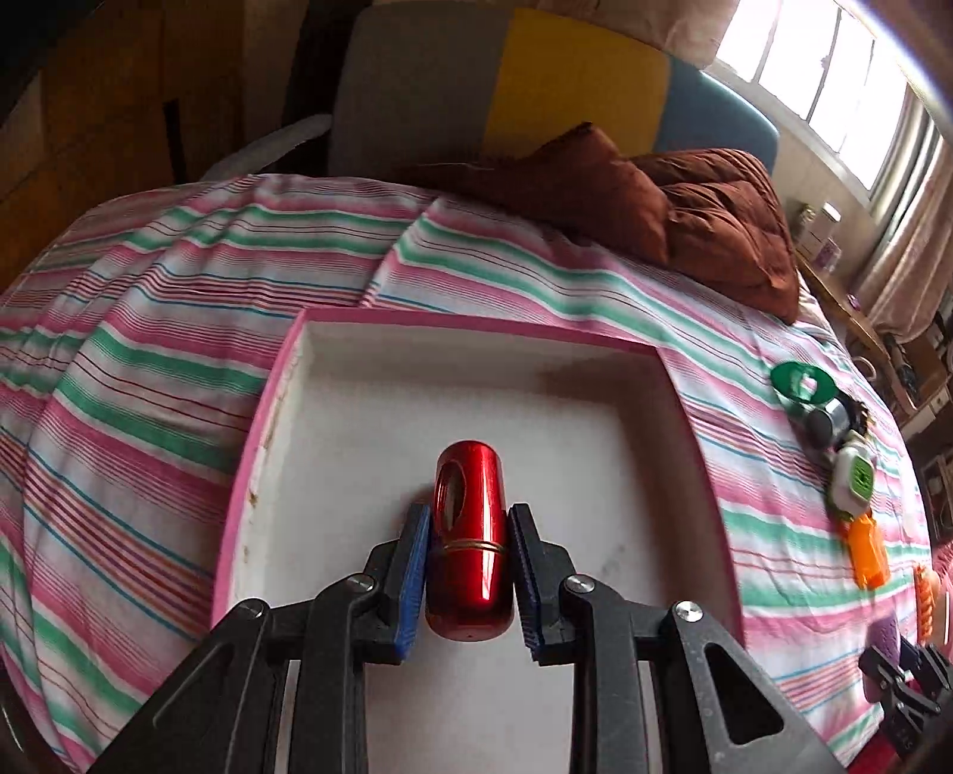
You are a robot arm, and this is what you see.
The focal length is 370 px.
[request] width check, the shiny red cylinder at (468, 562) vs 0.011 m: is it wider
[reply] yes
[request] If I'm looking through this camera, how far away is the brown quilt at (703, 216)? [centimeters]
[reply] 30.3 cm
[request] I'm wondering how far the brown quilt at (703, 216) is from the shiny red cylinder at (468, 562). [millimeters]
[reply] 428 mm
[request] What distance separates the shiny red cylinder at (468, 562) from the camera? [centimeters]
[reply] 9.1 cm
